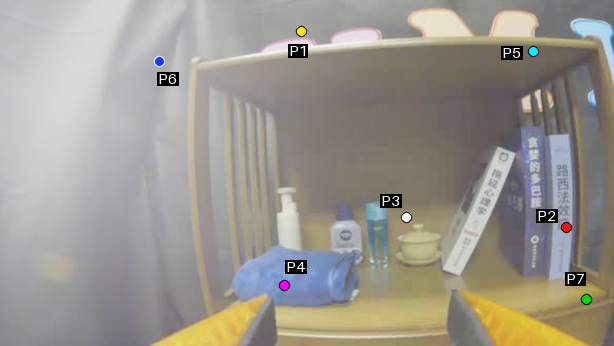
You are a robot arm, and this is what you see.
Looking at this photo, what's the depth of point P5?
18.2 inches
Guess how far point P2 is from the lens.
20.8 inches
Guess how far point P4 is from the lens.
22.5 inches
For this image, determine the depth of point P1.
47.3 inches
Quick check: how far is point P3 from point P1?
34.2 inches
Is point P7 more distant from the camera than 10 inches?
yes
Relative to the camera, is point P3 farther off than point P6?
no
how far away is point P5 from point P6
47.4 inches
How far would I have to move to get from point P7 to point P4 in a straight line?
21.0 inches
